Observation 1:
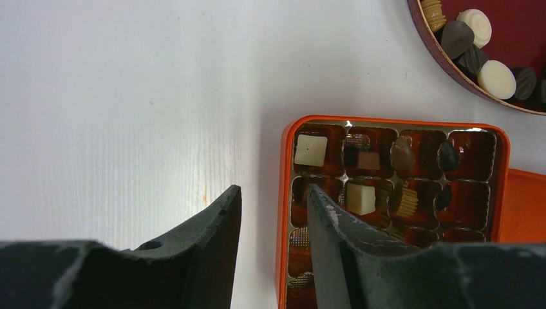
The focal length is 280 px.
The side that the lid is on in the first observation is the right.
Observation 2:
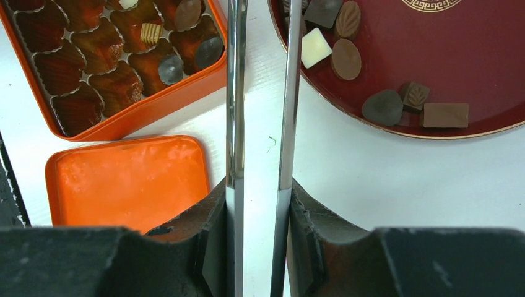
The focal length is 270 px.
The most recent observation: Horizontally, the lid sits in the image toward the left.
